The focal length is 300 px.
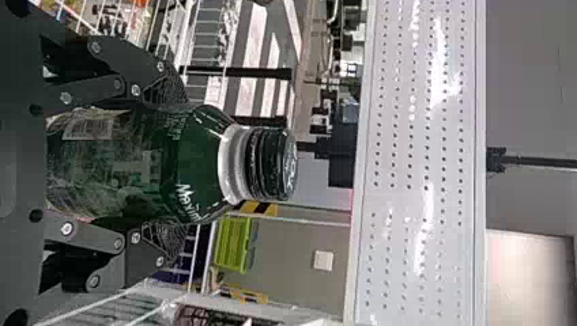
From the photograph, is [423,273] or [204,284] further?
[204,284]

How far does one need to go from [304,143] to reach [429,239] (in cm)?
100.9

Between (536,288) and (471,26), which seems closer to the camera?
(471,26)

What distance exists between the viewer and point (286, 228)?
2087mm

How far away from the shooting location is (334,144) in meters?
1.39

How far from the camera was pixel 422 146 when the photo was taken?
0.46 m

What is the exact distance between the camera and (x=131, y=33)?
0.55 m

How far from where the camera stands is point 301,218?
2096mm

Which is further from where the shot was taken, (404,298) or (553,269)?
(553,269)

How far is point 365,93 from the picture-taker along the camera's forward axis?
485 millimetres

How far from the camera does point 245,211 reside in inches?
83.80

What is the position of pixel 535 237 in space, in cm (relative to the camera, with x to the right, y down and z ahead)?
(152.3, 47.4, 183.8)

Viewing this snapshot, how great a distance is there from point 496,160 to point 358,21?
26.359 ft

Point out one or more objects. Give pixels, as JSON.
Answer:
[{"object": "green bottle", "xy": [198, 159]}]

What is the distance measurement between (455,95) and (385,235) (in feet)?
0.81

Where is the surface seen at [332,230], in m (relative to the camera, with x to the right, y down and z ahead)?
(0.273, 0.471, 2.028)

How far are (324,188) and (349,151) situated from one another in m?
0.79

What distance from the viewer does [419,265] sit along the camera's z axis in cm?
42.5
